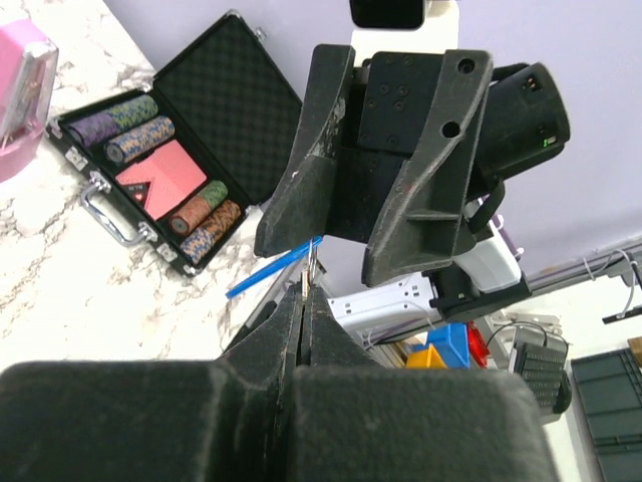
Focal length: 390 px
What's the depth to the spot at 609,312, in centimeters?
260.2 cm or so.

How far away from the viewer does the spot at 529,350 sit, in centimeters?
I'd say 69.5 cm.

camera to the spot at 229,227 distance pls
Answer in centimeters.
Approximately 72.5 cm.

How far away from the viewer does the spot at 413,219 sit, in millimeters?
That's 160 mm.

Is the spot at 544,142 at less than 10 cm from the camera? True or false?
False.

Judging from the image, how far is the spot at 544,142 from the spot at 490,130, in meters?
roughly 0.035 m

